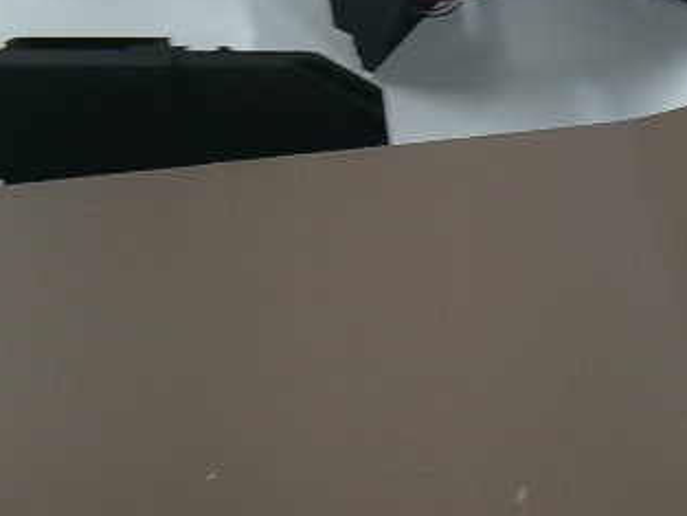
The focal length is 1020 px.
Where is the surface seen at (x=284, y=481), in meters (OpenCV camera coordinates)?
(-0.028, 0.106, 0.487)

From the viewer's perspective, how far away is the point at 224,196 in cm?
56.0

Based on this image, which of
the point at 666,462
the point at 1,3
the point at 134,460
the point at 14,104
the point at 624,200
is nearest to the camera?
the point at 666,462

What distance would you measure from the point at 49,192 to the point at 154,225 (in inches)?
2.49

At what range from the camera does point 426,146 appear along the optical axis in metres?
0.56

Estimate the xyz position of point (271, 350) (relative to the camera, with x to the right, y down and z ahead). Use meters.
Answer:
(-0.036, 0.046, 0.518)

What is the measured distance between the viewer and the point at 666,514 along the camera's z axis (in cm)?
45.9

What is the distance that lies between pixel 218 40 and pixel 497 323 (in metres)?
0.34

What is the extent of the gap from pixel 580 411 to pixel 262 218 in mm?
196

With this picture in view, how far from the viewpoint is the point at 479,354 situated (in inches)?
19.84

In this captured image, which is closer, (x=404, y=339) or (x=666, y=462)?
(x=666, y=462)

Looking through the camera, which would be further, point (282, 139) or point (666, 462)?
point (282, 139)

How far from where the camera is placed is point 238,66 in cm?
54.1

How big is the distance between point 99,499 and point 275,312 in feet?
0.40

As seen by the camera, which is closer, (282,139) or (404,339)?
(404,339)

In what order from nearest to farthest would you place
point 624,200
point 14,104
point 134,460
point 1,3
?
point 134,460, point 624,200, point 14,104, point 1,3

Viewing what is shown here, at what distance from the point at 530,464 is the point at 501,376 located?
0.150 feet

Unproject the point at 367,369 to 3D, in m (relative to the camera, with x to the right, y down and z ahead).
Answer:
(0.012, 0.056, 0.507)

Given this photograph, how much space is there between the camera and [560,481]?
18.55 inches

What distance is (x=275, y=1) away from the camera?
0.75 metres

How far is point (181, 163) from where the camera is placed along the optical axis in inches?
24.34

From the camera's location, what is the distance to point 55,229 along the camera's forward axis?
22.13 inches

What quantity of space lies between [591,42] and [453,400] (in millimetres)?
332
